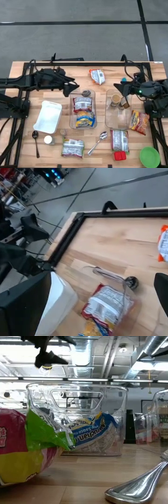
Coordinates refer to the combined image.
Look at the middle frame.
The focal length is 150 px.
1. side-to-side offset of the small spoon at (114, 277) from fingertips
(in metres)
0.066 m right
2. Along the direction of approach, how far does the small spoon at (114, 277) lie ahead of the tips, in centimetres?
33.3 cm
